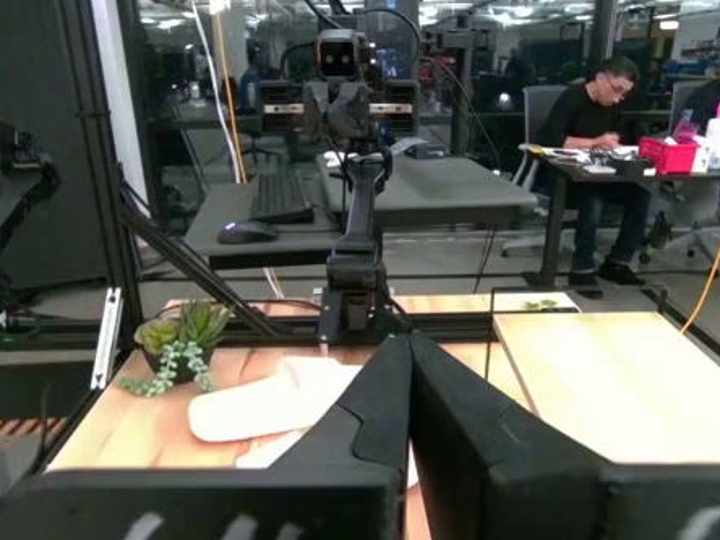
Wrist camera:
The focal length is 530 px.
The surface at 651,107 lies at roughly 3591 mm from the camera.
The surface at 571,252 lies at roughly 3310 mm from the camera.
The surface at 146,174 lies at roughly 3522 mm from the camera.
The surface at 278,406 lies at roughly 694 mm from the camera.
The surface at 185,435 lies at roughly 646 mm from the camera.
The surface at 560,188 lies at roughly 2634 mm from the camera.
